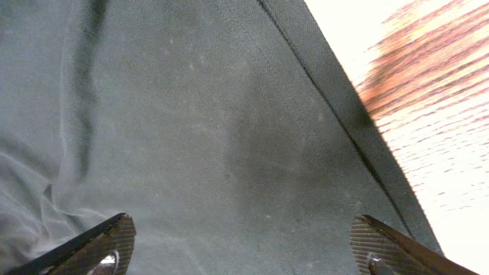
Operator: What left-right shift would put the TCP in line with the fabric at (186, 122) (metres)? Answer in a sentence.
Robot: The TCP must translate sideways to align with the fabric at (186, 122), by 0.038 metres left.
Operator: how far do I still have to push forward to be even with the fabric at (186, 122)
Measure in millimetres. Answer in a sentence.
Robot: The approach-axis offset between the TCP and the fabric at (186, 122) is 83 millimetres.
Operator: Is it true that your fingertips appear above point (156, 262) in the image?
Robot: Yes.
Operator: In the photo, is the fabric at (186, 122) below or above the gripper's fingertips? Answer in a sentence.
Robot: In the photo, the fabric at (186, 122) is above the gripper's fingertips.
